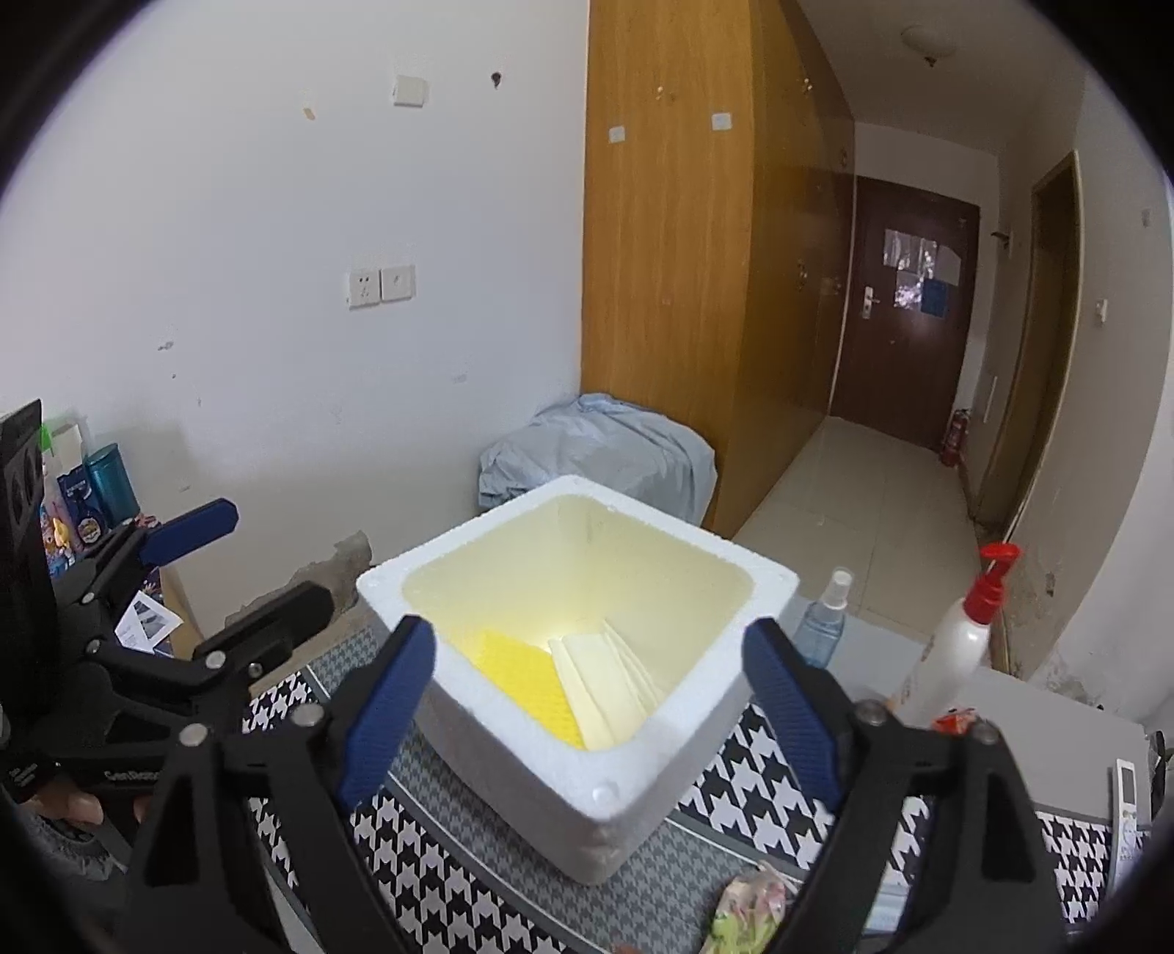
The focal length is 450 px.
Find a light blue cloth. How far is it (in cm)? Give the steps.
Position in the image: (602, 456)
Edge pixels: (486, 448), (716, 464)
Size in the image = √((716 − 486)² + (464 − 448)²) = 231 px
Physical size ≈ 70.2 cm
Depth = focal length × physical size ÷ size in the image = 450 × 70.2 ÷ 231 = 136.8 cm
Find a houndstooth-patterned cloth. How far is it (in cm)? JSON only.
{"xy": [771, 764], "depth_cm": 27.9}
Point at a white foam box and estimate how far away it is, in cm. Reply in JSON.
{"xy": [587, 734], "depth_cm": 27.2}
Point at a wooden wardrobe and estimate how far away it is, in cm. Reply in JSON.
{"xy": [660, 257], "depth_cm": 122.7}
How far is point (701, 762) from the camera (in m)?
0.228
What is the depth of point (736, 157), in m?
0.937
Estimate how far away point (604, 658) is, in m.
0.323
